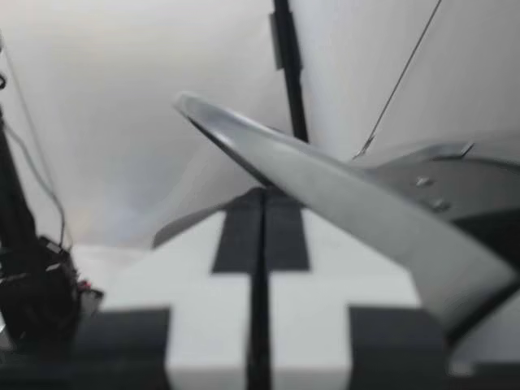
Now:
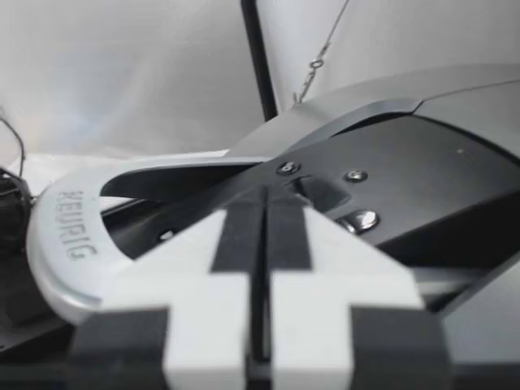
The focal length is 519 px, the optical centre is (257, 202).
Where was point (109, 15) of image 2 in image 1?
[164, 116]
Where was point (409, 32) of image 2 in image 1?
[445, 128]
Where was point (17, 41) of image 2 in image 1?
[78, 138]
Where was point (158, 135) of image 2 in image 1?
hidden
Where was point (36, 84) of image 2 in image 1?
[89, 178]
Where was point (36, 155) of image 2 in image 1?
[82, 246]
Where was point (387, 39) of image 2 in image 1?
[425, 136]
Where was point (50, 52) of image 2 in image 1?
[107, 149]
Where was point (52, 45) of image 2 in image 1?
[109, 142]
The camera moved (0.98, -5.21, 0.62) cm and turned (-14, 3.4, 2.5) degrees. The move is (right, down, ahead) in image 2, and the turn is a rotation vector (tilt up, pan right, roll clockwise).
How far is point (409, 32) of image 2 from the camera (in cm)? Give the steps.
In image 1: (445, 128)
Lens distortion: small
Without the rotation = (445, 128) rotated by (14, -3.4, -2.5) degrees = (416, -14)
Parallax in y = -14 − 32 = -46 px
Pixels from centre = -14 − 202 = -216 px
Depth = (focal length × move down − pixels from centre × move ahead) / parallax = (519 × (-5.21) − (-216) × 0.62) / (-46) = (-2703.99 − (-133.92)) / (-46) = -2570.07 / (-46) = 55.9 cm
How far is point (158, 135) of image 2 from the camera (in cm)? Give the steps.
In image 1: hidden, so can't triangulate
Estimated depth ≈ 88.8 cm
